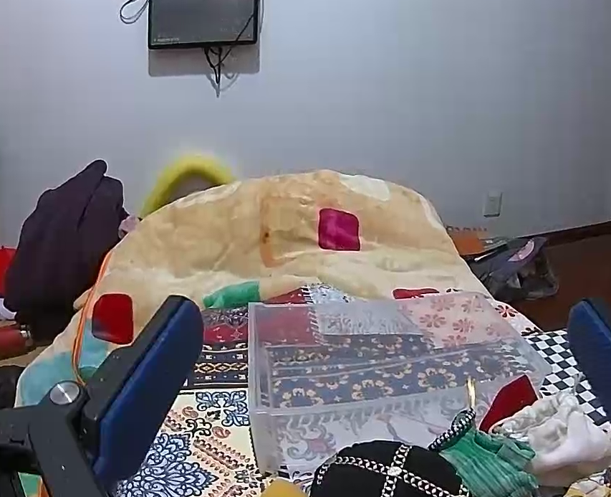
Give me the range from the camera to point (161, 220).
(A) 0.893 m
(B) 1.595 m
A
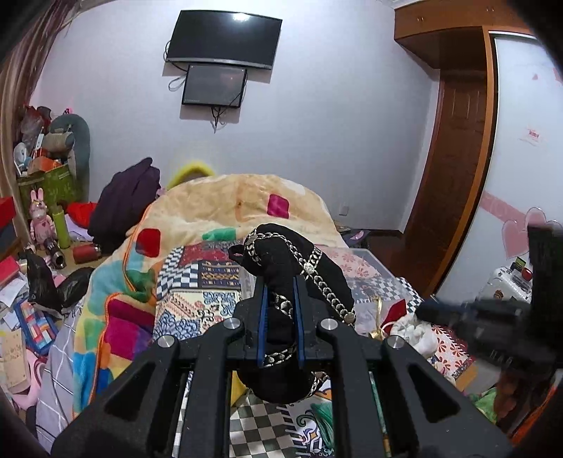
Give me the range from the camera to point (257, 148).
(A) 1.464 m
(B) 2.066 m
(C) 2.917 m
A
